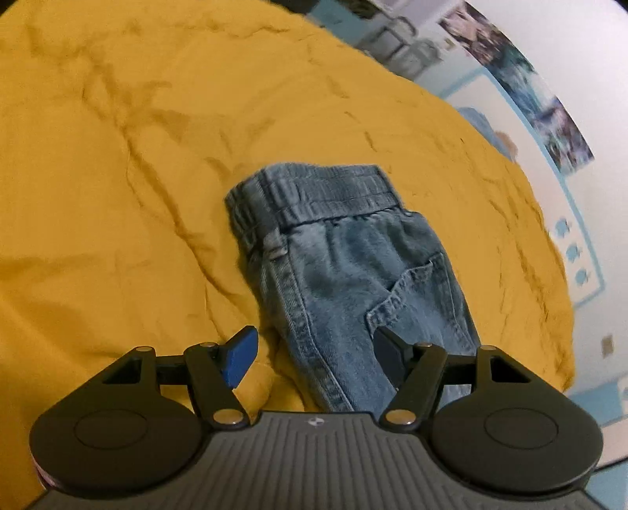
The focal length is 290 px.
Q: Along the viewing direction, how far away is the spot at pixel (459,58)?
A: roughly 1.346 m
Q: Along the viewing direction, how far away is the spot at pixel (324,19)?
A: roughly 1.366 m
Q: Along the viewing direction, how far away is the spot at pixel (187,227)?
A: roughly 0.175 m
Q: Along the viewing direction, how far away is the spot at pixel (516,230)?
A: roughly 0.998 m
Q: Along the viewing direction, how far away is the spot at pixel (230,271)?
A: roughly 0.184 m
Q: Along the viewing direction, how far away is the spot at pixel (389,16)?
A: roughly 1.180 m
